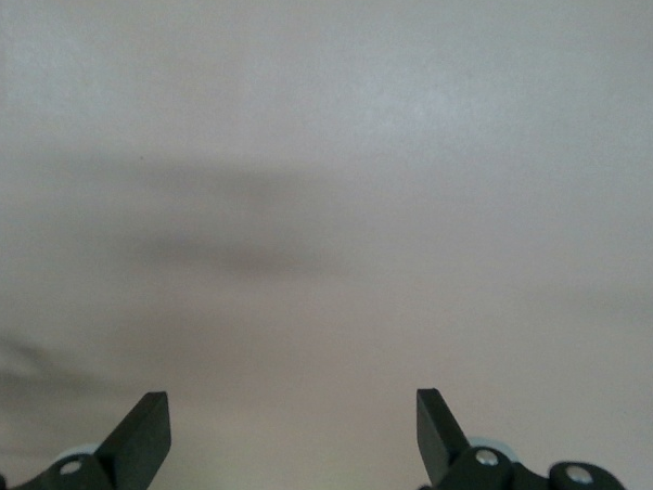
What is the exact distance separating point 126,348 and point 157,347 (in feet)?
0.14

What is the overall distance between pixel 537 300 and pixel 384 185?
0.24m

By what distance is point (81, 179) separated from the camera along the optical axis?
1.621 feet

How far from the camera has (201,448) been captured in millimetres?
591

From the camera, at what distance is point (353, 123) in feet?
1.55

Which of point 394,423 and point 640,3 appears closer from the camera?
point 640,3

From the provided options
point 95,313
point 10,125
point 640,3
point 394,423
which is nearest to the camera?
point 640,3

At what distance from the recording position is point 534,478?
0.10 metres

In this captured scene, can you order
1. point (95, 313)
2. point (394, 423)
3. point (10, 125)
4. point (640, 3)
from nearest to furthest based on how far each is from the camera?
point (640, 3)
point (10, 125)
point (95, 313)
point (394, 423)

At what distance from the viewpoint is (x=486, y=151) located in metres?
0.48

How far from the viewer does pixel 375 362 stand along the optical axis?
1.810 ft

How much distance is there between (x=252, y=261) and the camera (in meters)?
0.52

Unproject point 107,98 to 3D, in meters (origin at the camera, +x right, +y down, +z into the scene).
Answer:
(-0.248, -0.167, 0.470)

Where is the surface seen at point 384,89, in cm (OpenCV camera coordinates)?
(6.4, -17.3, 46.3)

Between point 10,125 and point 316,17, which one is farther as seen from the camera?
point 10,125

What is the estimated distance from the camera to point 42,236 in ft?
1.68

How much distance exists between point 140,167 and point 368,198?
0.888ft

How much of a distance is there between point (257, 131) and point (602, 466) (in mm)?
649

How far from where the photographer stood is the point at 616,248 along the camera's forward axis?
1.662 feet

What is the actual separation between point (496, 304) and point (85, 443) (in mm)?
597

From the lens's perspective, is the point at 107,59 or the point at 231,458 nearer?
the point at 107,59

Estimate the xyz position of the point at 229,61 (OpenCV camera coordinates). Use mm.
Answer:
(-107, -203, 458)

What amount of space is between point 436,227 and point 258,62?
0.28m
